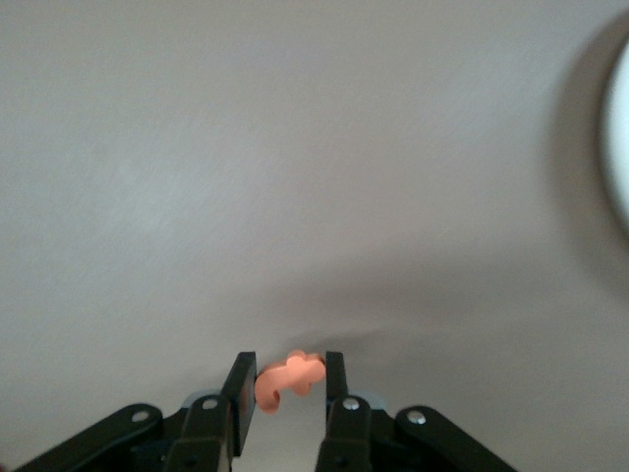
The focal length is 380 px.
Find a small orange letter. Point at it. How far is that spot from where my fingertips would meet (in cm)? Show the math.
Where the fingertips would meet: pixel (291, 376), depth ≈ 16.4 cm
Small orange letter: pixel (287, 378), depth ≈ 15.1 cm
Ahead = object depth - fingertip depth = 15.1 - 16.4 = -1.3 cm
Right of the fingertips ≈ -0.1 cm
Down from the fingertips ≈ -0.4 cm
Total distance = √(ahead² + right² + down²) = √((-1.3)² + (-0.1)² + (-0.4)²) = 1.4 cm
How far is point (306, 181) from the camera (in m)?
0.21
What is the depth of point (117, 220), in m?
0.20
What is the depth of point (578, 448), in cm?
21.7
